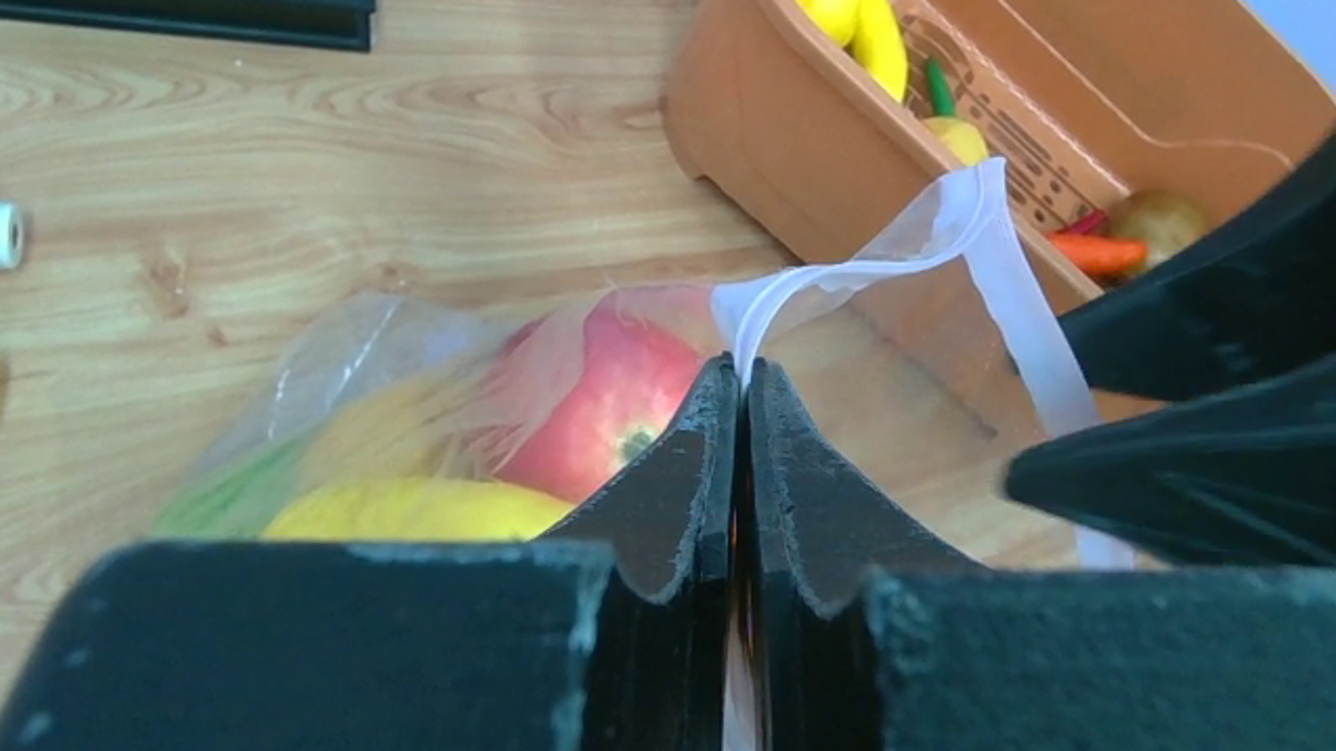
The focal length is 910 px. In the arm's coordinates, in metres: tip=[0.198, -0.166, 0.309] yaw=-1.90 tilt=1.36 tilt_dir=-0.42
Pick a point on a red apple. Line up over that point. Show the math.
Red apple: at (609, 418)
Where the gripper would land: (466, 581)
Gap right in the image ≈ 0.007 m
Gap up in the image ≈ 0.023 m
Image right, in the arm's axes = (cos(yaw), sin(yaw)) = (cos(-1.90), sin(-1.90)) = (-0.323, -0.946)
Image up, in the arm's axes = (-sin(yaw), cos(yaw)) = (0.946, -0.323)
Move = gap right × image right + gap up × image up = 0.007 × (-0.323, -0.946) + 0.023 × (0.946, -0.323) = (0.019, -0.014) m
Goal = tip + move = (0.198, -0.166) + (0.019, -0.014) = (0.217, -0.180) m
Distance to move = √(0.019² + (-0.014)²) = 0.024 m
Lined up to begin with (within 0.02 m)? 0.024 ≥ 0.02, so no
